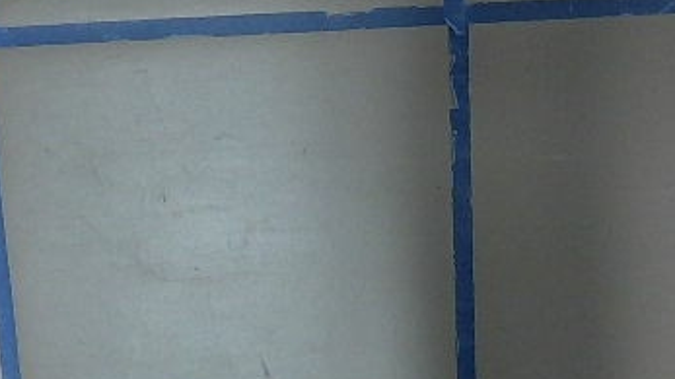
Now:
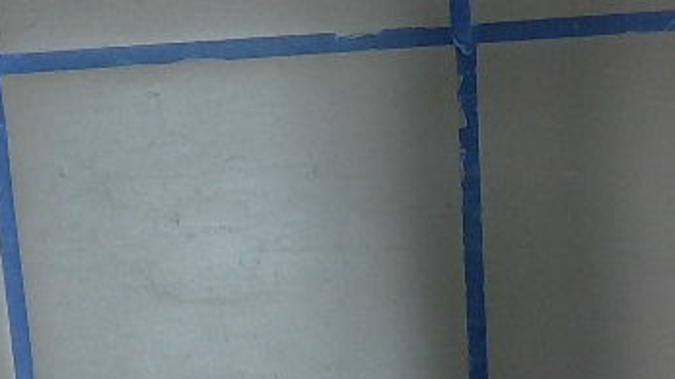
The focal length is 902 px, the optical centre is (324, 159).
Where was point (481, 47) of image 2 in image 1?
[474, 27]
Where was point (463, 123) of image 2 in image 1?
[455, 104]
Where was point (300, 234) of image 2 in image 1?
[288, 214]
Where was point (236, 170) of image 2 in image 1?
[224, 148]
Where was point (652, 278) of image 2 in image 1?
[643, 264]
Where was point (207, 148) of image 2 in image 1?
[195, 126]
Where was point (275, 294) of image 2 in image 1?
[262, 275]
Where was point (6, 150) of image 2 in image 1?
out of view
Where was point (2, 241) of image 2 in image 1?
out of view
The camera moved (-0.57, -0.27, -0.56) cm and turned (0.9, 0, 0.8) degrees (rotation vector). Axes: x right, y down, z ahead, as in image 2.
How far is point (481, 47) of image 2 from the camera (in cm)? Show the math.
Match in image 1: (474, 27)
Lens distortion: small
With the camera's turn undone = (474, 27) rotated by (-0.9, 0, -0.8) degrees = (472, 39)
Parallax in x = 472 - 481 = -9 px, too small to triangulate
Depth ~ 44.7 cm
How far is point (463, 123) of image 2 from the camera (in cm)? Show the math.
Match in image 1: (455, 104)
Lens distortion: small
With the camera's turn undone = (455, 104) rotated by (-0.9, 0, -0.8) degrees = (454, 116)
Parallax in x = 454 - 463 = -9 px, too small to triangulate
Depth ~ 45.4 cm
